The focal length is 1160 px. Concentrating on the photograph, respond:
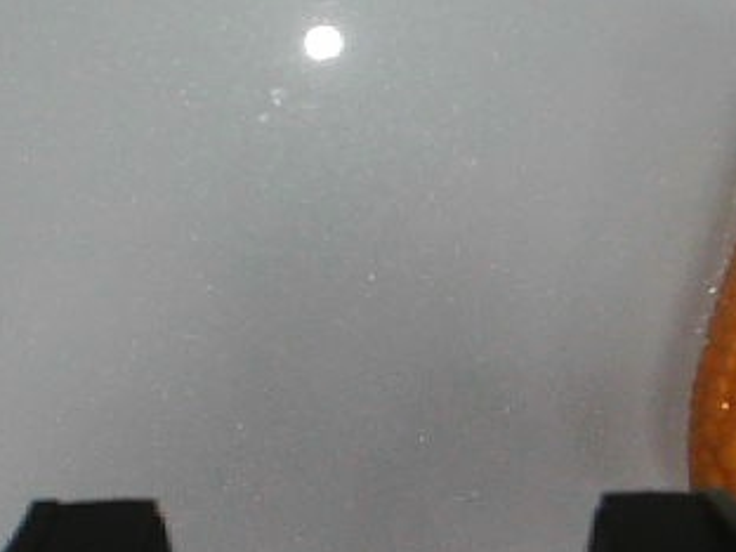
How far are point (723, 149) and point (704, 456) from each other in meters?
0.096

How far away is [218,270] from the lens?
0.320 meters

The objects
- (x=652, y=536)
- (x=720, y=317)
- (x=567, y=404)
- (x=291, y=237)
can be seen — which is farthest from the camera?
(x=291, y=237)

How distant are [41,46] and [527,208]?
0.152 meters

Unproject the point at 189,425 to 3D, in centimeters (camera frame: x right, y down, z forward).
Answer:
(-4.7, 3.9, 30.5)

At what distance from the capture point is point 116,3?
1.149ft

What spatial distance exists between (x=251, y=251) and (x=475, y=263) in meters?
0.062

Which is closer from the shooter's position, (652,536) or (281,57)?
(652,536)

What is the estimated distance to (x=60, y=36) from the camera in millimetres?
347

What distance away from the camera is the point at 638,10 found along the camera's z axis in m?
0.339

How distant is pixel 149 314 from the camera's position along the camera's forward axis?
316 millimetres

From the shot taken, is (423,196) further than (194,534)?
Yes

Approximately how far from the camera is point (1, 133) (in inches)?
13.24

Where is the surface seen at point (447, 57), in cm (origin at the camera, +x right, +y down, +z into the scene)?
(2.3, -6.3, 33.8)

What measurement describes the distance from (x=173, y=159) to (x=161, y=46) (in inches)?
1.48

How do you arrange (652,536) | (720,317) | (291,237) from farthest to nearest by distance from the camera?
1. (291,237)
2. (720,317)
3. (652,536)

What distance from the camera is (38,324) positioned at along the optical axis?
12.44 inches

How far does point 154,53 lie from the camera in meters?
0.344

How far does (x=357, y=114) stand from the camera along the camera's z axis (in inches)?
13.12

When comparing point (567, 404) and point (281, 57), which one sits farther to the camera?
point (281, 57)

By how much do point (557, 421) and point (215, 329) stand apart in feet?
0.309

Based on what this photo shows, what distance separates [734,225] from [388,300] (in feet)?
0.313

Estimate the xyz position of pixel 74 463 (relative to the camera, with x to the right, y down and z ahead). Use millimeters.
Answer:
(-77, 49, 303)
